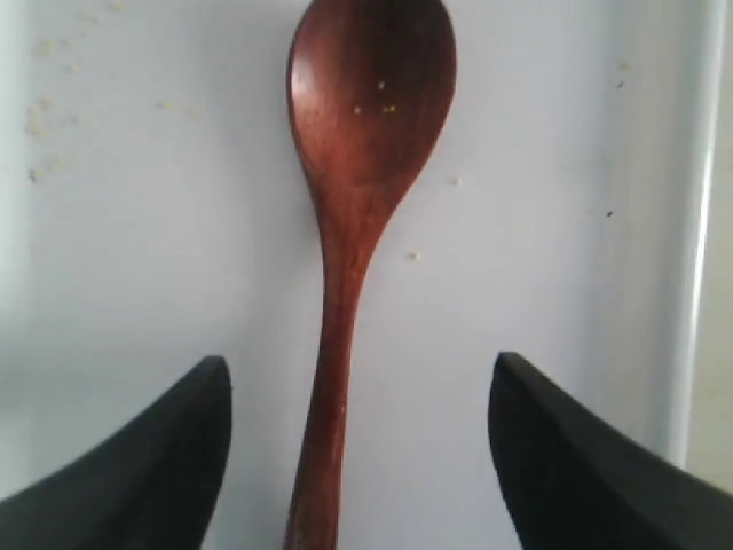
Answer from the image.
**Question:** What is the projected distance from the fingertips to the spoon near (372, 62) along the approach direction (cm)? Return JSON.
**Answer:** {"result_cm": 5.2}

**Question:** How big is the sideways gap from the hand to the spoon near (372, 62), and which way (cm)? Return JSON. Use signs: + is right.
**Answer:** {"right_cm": 0.3}

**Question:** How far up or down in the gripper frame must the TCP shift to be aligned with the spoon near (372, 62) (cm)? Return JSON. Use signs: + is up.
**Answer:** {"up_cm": 6.6}

